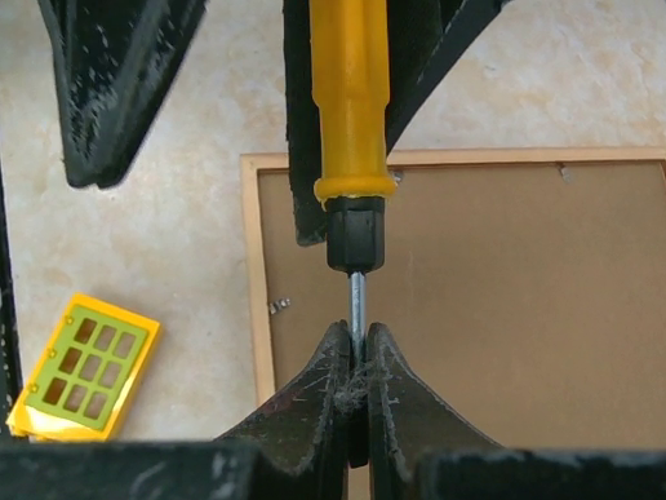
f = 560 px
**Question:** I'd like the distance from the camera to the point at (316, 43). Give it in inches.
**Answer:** The depth is 4.9 inches.

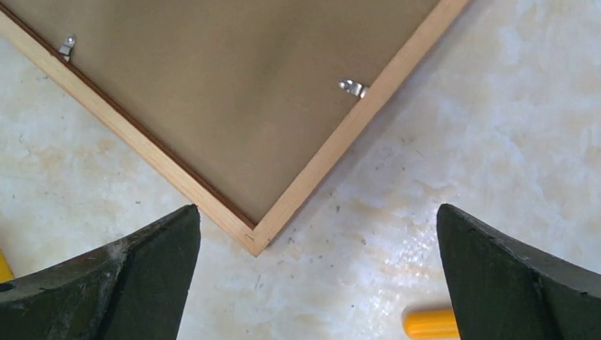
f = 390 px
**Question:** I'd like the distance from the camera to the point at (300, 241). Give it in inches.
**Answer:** The depth is 11.2 inches.

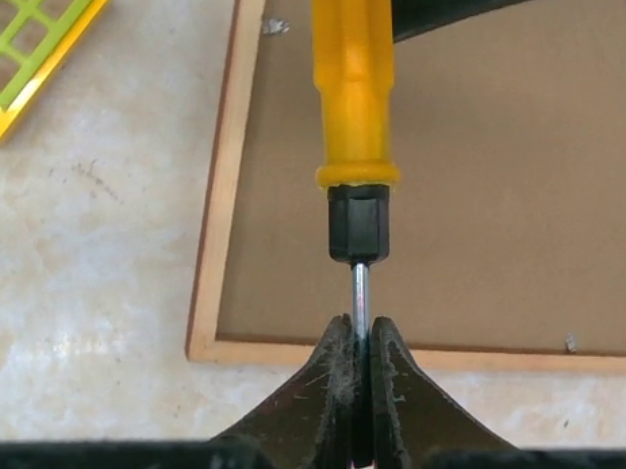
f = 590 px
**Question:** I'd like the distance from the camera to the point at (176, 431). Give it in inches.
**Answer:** The depth is 14.8 inches.

